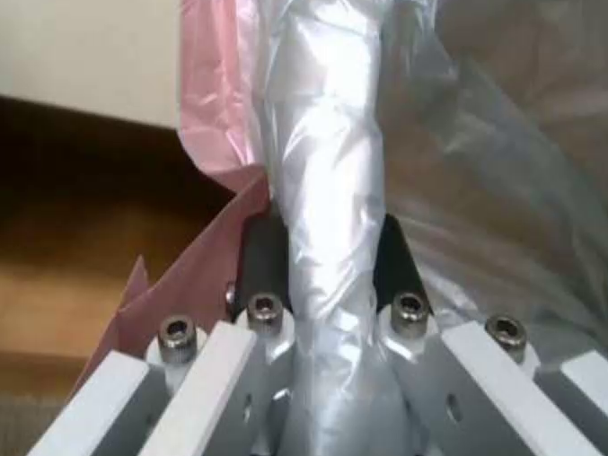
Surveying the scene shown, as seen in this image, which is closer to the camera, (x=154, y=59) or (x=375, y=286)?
(x=375, y=286)

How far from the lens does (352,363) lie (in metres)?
0.097

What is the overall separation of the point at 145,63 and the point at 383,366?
9.41 inches

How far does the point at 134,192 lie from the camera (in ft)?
1.898

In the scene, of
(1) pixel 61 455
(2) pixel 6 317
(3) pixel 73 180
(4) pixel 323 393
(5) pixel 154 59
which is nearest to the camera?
(1) pixel 61 455

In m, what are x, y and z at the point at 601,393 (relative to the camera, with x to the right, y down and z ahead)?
(0.051, 0.021, 0.080)

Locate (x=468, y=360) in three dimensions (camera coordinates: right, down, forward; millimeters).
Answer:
(30, 18, 84)

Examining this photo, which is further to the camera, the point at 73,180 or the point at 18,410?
the point at 73,180

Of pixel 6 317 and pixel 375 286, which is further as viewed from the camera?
pixel 6 317

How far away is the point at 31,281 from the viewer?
17.73 inches

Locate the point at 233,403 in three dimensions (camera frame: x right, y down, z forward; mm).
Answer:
(-13, 24, 79)

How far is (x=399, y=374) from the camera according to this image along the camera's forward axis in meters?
0.100

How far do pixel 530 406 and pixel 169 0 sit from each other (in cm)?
25.6

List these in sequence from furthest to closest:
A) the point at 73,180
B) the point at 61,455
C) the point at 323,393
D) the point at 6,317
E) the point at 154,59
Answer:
the point at 73,180 → the point at 6,317 → the point at 154,59 → the point at 323,393 → the point at 61,455

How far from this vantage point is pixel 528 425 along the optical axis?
0.241 ft

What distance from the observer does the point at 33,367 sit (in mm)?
416

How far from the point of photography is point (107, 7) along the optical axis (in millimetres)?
256

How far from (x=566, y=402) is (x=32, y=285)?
1.630 feet

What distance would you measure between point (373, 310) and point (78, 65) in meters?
0.249

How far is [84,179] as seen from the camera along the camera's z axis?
0.565 metres

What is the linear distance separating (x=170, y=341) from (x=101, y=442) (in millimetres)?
23

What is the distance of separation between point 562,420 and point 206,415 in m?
0.058

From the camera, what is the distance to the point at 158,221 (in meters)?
0.560
